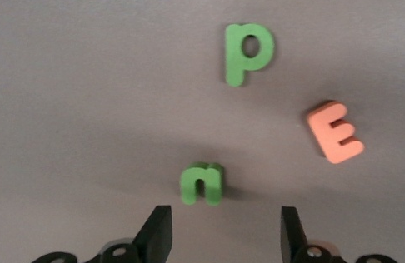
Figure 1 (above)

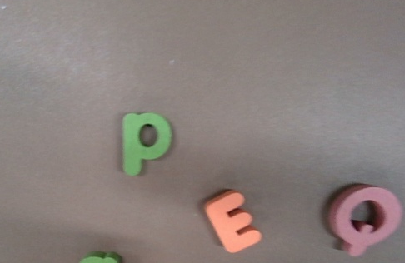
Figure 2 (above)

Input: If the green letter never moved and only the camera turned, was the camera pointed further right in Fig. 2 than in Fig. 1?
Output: yes
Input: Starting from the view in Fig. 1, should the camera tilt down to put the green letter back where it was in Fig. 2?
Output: no
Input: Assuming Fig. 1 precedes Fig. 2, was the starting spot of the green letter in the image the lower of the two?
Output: no
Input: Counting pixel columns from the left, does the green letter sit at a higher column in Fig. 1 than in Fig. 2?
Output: yes
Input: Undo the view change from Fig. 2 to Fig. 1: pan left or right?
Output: right
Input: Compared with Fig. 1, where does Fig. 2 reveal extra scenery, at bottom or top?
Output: top
